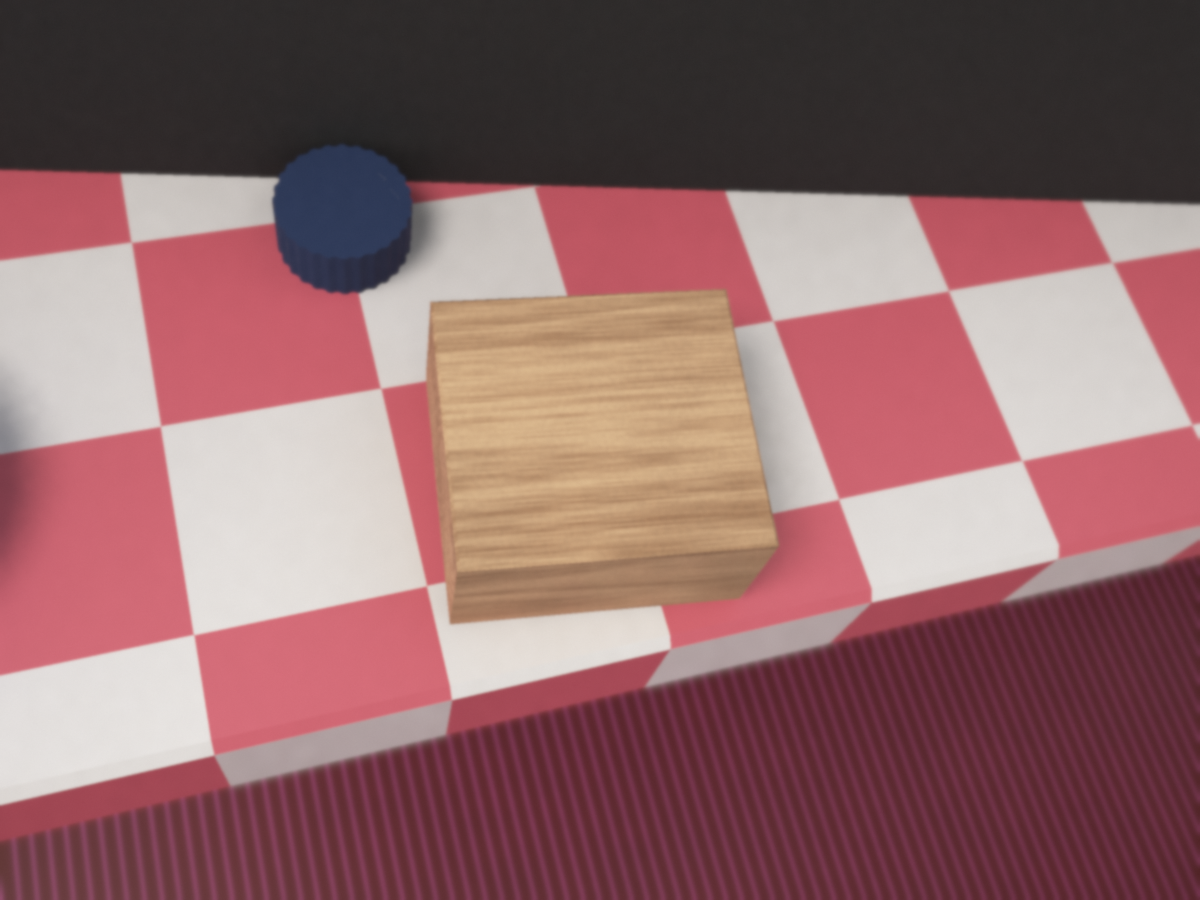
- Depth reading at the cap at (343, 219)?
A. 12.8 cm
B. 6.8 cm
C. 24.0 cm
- C
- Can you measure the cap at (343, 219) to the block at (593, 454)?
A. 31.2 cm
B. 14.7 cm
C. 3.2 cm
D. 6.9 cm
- D
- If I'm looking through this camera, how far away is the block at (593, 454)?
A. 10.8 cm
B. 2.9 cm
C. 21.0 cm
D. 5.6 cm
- C
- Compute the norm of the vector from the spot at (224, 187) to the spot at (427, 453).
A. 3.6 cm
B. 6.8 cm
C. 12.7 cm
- B
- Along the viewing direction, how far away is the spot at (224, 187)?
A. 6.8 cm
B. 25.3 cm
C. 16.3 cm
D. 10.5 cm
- B
